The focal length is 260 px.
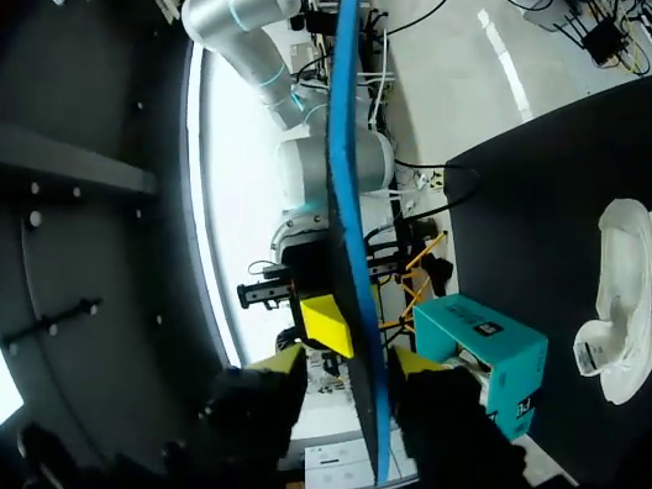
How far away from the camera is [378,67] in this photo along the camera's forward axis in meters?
2.708

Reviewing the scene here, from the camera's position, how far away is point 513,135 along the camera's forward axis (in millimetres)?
379

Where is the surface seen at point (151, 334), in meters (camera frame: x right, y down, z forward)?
(-2.144, 1.048, 2.496)

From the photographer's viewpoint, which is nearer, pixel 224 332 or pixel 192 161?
pixel 192 161

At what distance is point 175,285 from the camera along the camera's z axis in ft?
9.553

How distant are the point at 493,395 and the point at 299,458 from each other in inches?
148.00

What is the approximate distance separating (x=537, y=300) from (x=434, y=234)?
212.6 cm

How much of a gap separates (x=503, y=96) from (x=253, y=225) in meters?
2.901

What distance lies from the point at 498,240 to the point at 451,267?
6.179ft

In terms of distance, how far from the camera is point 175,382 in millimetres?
2631

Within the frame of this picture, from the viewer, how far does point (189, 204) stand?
108.88 inches

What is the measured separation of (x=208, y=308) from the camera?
9.363ft

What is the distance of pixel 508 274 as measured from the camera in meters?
0.478

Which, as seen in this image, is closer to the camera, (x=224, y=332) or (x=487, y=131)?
(x=487, y=131)

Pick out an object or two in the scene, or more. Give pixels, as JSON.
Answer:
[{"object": "insole", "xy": [345, 150]}]

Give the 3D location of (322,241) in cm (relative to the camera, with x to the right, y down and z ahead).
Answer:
(-0.3, -0.3, 24.0)

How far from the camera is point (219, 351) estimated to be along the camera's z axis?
290.5cm
